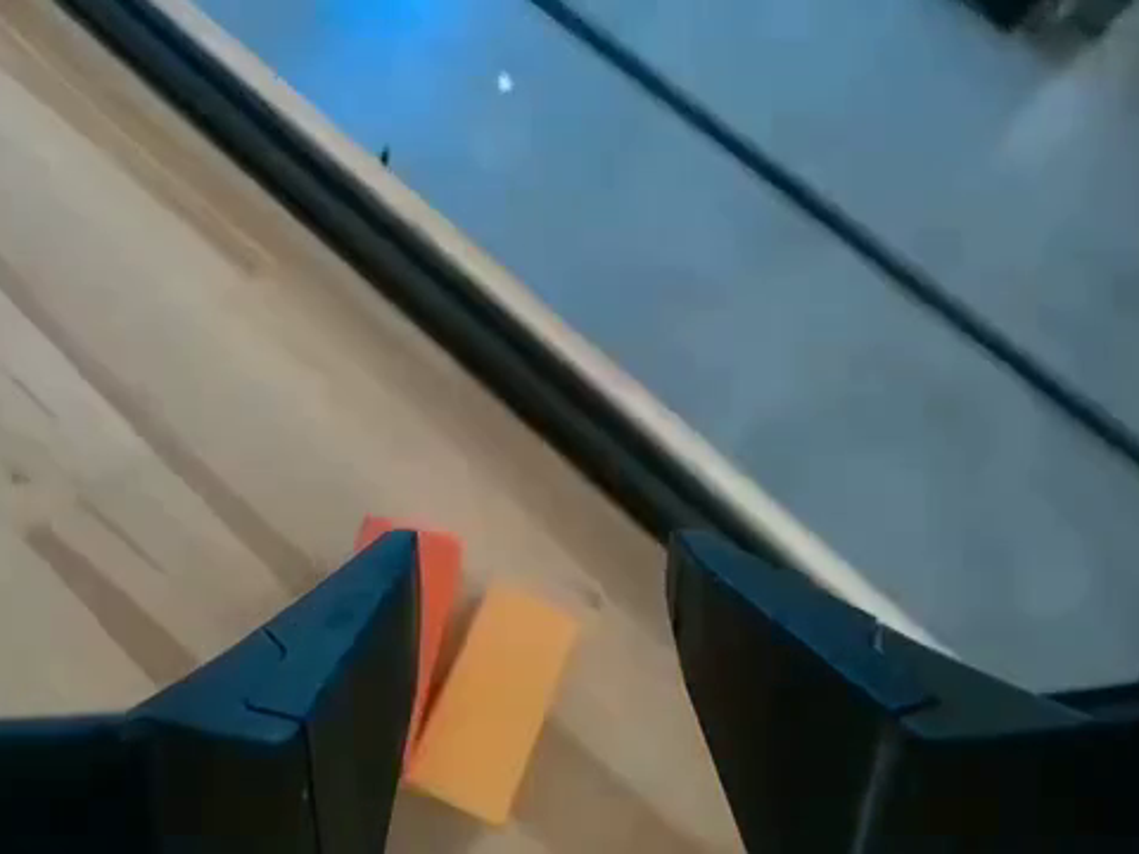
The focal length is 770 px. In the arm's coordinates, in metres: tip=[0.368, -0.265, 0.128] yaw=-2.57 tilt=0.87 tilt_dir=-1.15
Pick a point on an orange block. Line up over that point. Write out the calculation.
Orange block: pixel (492, 689)
Spot straight below the gripper: (445, 697)
Offset right in the picture ~ 0.013 m
Offset up in the picture ~ 0.004 m
Picture right, in the arm's axes = (cos(yaw), sin(yaw)) = (cos(-2.57), sin(-2.57)) = (-0.841, -0.541)
Picture up, in the arm's axes = (-sin(yaw), cos(yaw)) = (0.541, -0.841)
Move = offset right * picture right + offset up * picture up = 0.013 * (-0.841, -0.541) + 0.004 * (0.541, -0.841) = (-0.009, -0.010) m
Goal = tip + move = (0.368, -0.265) + (-0.009, -0.010) = (0.359, -0.275) m
Length of the move = sqrt((-0.009)**2 + (-0.010)**2) = 0.013 m
Already lined up (within 0.02 m)? 0.013 < 0.02, so yes
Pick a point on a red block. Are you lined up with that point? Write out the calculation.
Red block: pixel (440, 577)
Spot straight below the gripper: (445, 697)
Offset right in the picture ~ -0.004 m
Offset up in the picture ~ 0.030 m
Picture right, in the arm's axes = (cos(yaw), sin(yaw)) = (cos(-2.57), sin(-2.57)) = (-0.841, -0.541)
Picture up, in the arm's axes = (-sin(yaw), cos(yaw)) = (0.541, -0.841)
Move = offset right * picture right + offset up * picture up = -0.004 * (-0.841, -0.541) + 0.030 * (0.541, -0.841) = (0.020, -0.023) m
Goal = tip + move = (0.368, -0.265) + (0.020, -0.023) = (0.388, -0.288) m
Length of the move = sqrt(0.020**2 + (-0.023)**2) = 0.030 m
Lined up (within 0.02 m)? 0.030 >= 0.02, so no
